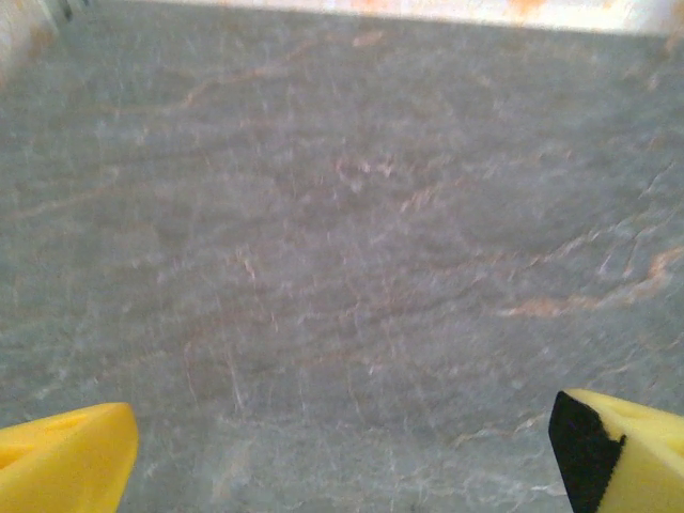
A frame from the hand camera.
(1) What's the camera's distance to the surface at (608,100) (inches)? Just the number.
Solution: 12.8
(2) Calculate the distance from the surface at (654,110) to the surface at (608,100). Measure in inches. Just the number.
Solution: 1.3
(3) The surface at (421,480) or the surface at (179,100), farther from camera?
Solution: surface at (179,100)
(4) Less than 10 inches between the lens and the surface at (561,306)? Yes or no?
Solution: yes
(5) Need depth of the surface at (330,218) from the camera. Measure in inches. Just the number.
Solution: 9.8
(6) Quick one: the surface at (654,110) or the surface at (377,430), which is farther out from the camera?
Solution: surface at (654,110)
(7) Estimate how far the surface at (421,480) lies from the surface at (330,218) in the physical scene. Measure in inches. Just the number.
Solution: 5.6
